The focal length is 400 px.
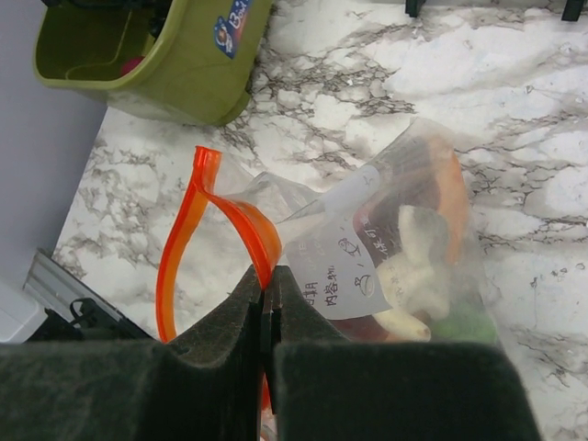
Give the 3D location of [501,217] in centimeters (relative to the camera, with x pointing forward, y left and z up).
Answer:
(36.1, -18.7, 0.3)

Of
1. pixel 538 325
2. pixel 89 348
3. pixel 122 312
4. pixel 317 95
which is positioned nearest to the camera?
pixel 89 348

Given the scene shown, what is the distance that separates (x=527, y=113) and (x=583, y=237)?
12.1 centimetres

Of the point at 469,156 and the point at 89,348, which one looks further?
the point at 469,156

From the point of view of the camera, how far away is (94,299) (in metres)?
0.620

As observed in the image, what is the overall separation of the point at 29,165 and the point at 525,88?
0.736 metres

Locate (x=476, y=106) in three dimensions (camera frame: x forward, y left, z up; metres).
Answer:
(0.390, -0.178, 0.112)

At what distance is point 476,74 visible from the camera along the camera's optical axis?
396 mm

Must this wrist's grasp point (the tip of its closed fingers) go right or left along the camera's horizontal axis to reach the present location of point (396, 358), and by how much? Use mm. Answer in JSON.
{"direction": "right", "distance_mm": 18}

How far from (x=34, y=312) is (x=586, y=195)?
1.883 feet

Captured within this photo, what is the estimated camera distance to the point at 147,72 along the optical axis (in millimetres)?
404

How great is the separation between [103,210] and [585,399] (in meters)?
0.666

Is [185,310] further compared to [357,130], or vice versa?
[185,310]

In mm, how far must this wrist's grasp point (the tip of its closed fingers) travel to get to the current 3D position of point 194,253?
409

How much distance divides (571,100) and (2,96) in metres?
0.752

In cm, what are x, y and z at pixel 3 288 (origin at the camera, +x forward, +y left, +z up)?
(42.4, 31.8, -7.5)

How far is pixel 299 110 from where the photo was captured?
49.5cm

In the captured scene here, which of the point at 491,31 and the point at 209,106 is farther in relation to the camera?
the point at 209,106

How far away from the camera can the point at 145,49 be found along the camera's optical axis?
641 mm

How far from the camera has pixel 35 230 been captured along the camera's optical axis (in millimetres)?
717

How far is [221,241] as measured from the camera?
518mm

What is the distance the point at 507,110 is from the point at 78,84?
1.470ft

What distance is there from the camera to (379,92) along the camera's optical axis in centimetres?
44.5

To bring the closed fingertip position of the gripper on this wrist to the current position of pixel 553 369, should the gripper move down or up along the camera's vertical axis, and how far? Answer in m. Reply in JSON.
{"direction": "down", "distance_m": 0.101}

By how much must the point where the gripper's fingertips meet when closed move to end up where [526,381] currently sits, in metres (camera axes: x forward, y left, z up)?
(0.179, -0.202, -0.114)

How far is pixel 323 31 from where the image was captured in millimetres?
500

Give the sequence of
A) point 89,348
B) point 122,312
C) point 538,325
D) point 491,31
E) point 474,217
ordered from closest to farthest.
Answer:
point 89,348 → point 538,325 → point 474,217 → point 491,31 → point 122,312
